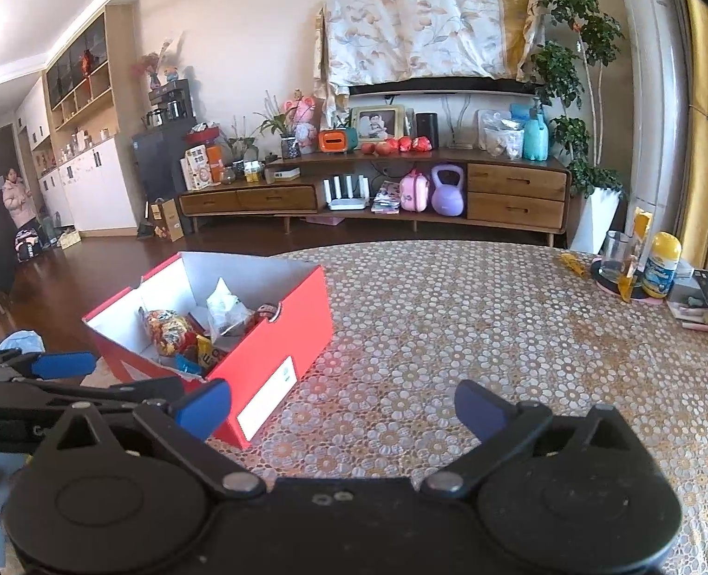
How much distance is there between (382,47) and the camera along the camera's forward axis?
5.194 feet

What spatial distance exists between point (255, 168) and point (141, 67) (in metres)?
1.527

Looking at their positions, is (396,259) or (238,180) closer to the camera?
(396,259)

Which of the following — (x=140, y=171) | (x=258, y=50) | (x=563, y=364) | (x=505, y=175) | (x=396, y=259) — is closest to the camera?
(x=563, y=364)

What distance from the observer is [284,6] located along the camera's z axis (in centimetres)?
165.2

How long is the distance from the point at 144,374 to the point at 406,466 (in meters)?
0.286

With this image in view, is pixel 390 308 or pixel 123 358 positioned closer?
pixel 123 358

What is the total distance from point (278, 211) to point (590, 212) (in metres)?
1.759

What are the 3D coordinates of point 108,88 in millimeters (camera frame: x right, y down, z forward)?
(-2186, -1835, 2150)

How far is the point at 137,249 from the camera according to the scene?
2.412 m

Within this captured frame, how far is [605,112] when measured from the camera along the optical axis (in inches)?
48.66

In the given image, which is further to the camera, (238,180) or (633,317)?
(238,180)

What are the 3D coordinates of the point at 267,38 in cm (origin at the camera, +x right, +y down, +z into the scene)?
(-55.1, -165.1, 180.8)

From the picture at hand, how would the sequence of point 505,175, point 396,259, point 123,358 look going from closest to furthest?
point 123,358 → point 396,259 → point 505,175

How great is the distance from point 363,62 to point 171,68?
160.3 cm

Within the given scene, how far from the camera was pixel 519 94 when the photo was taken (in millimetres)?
1450

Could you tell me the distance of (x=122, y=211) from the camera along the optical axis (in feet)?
8.665

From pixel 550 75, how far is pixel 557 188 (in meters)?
0.562

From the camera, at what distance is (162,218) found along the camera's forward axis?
7.590 feet

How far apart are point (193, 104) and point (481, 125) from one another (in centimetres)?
212.7

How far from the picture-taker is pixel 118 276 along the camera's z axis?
2041 mm

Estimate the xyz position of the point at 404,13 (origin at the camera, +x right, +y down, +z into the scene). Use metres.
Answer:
(0.277, -1.457, 1.399)

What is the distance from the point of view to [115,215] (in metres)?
2.715
